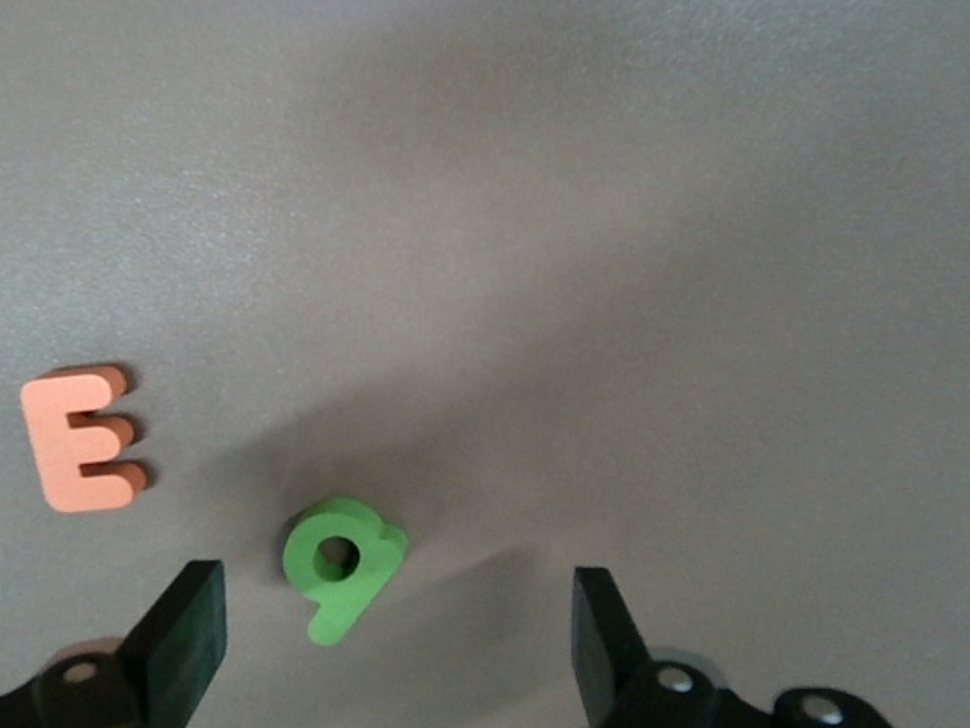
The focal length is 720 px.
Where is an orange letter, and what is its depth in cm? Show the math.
Pixel: (71, 442)
Edge pixels: (69, 370), (98, 508)
Size in the image = sqrt((98 - 69)^2 + (508 - 370)^2) = 141 px
True size ≈ 3.2 cm
Distance = focal length * true size / size in the image = 720 * 3.2 / 141 = 16.3 cm
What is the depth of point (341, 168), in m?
0.151
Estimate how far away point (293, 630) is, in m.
0.176
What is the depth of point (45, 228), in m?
0.154
